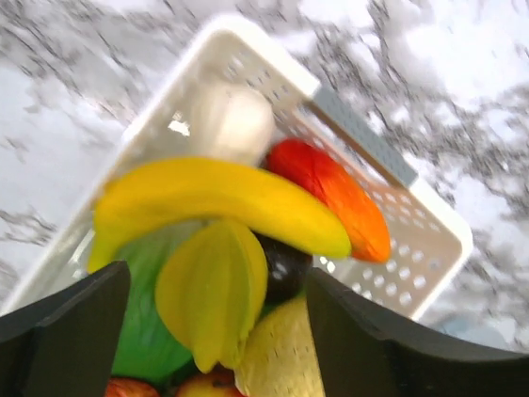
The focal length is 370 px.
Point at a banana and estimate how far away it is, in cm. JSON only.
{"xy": [166, 192], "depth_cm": 18.6}
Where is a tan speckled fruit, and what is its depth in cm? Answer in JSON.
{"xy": [277, 373], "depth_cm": 20.7}
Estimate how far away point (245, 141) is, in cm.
21.7
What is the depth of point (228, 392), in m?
0.25
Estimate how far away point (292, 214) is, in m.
0.20
